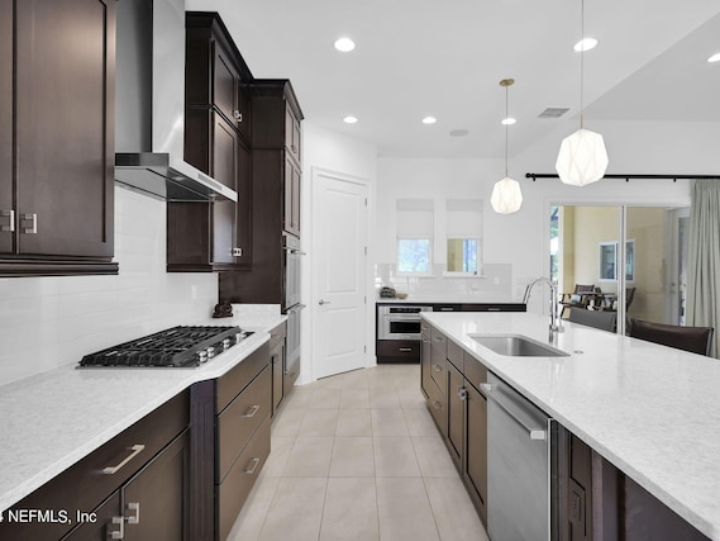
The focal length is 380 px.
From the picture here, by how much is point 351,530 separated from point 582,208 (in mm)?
5735

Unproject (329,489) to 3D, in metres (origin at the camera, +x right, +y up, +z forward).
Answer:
(-0.18, -1.28, 2.20)

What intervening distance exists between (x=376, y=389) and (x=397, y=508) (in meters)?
2.03

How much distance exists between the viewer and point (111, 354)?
5.26 ft

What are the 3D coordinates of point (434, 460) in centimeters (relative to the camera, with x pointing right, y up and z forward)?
(50, -128, 255)

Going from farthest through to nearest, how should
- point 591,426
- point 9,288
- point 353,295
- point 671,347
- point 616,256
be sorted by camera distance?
point 616,256, point 353,295, point 671,347, point 9,288, point 591,426

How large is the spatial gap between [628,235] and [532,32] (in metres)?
4.33

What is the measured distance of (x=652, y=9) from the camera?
2.38 metres

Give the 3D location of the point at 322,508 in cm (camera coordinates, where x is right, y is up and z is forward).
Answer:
(-20, -128, 203)

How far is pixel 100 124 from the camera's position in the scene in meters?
1.25

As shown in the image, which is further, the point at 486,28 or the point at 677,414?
the point at 486,28

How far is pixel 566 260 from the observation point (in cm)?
599

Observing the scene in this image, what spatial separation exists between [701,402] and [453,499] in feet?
4.61

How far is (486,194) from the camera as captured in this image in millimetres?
5842

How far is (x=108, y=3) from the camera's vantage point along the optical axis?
4.29 feet

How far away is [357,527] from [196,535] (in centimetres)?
78

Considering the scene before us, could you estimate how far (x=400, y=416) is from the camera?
332 cm

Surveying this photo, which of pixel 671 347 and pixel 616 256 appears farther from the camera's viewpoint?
pixel 616 256

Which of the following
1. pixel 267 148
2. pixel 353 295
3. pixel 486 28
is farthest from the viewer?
pixel 353 295

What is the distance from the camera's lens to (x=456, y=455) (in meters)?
2.32

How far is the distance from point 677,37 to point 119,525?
4060mm

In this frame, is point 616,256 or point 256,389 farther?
point 616,256

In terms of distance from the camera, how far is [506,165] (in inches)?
219
